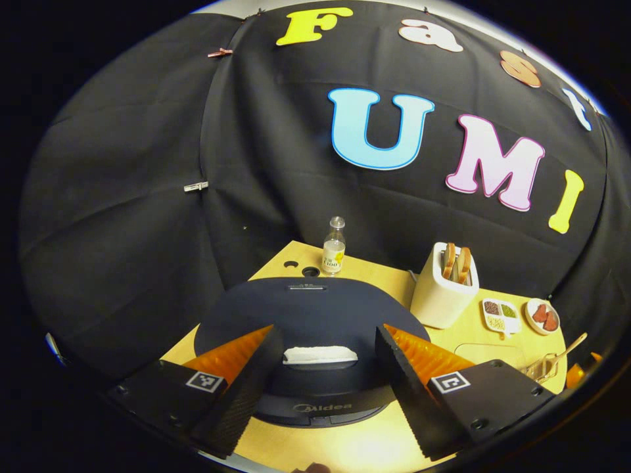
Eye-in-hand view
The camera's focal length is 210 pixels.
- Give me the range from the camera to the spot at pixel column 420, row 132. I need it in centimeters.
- 49.6 cm
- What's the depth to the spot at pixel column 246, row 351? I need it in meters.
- 0.108 m
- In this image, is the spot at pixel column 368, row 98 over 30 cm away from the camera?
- yes
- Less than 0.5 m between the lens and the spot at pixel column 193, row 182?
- no
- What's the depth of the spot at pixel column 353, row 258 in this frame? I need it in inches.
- 28.9 in
